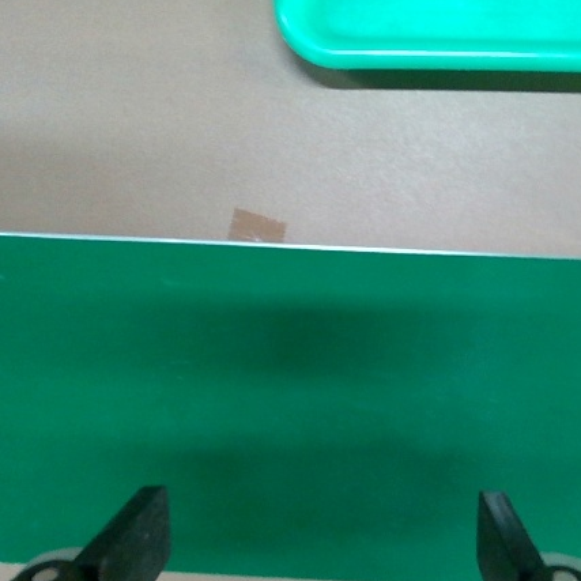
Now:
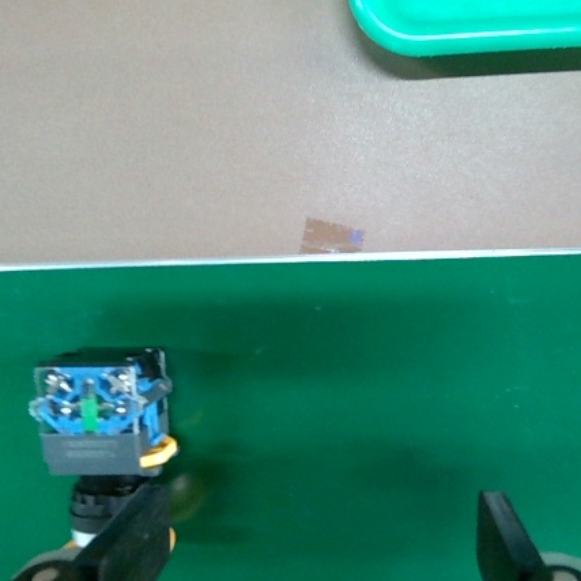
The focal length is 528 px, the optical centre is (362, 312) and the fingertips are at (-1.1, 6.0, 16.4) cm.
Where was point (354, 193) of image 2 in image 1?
[279, 189]
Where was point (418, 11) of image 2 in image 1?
[343, 27]
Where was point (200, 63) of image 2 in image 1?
[146, 60]
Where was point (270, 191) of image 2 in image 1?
[203, 181]
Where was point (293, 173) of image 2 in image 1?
[225, 166]
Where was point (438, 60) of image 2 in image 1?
[359, 73]
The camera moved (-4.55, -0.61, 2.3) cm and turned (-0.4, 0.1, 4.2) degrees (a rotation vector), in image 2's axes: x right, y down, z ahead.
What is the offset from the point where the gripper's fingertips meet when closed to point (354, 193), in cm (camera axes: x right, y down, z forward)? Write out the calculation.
Match in image 1: (279, 189)
Lens distortion: small
Without the rotation = (279, 189) rotated by (0.4, -0.1, -4.2) degrees = (269, 192)
Parallax in x = 269 - 354 = -85 px
Pixels from centre = 269 - 362 = -93 px
Depth = (focal length * move right - pixels from centre * move ahead) / parallax = (528 * (-4.55) - (-93) * 2.3) / (-85) = (-2402.4 - (-213.9)) / (-85) = -2188.5 / (-85) = 25.7 cm
Right of the camera = (x - centre x) * depth / focal length = (354 - 362) * 25.7 / 528 = -0.4 cm
Down from the camera = (y - centre y) * depth / focal length = (193 - 312) * 25.7 / 528 = -5.8 cm
Offset = (right, down, depth) - fingertips = (-0.4, -5.8, 25.7) - (-1.1, 6.0, 16.4) = (0.7, -11.8, 9.3) cm
If I closed now, would that point be between the fingertips? no
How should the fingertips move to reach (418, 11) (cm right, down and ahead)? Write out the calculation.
Match in image 1: (343, 27)
Lens distortion: small
Without the rotation = (343, 27) rotated by (0.4, -0.1, -4.2) degrees = (321, 24)
Parallax in x = 321 - 418 = -97 px
Pixels from centre = 321 - 362 = -41 px
Depth = (focal length * move right - pixels from centre * move ahead) / parallax = (528 * (-4.55) - (-41) * 2.3) / (-97) = (-2402.4 - (-94.3)) / (-97) = -2308.1 / (-97) = 23.8 cm
Right of the camera = (x - centre x) * depth / focal length = (418 - 362) * 23.8 / 528 = 2.5 cm
Down from the camera = (y - centre y) * depth / focal length = (11 - 312) * 23.8 / 528 = -13.6 cm
Offset = (right, down, depth) - fingertips = (2.5, -13.6, 23.8) - (-1.1, 6.0, 16.4) = (3.6, -19.6, 7.4) cm
If I closed now, would that point be between the fingertips? no
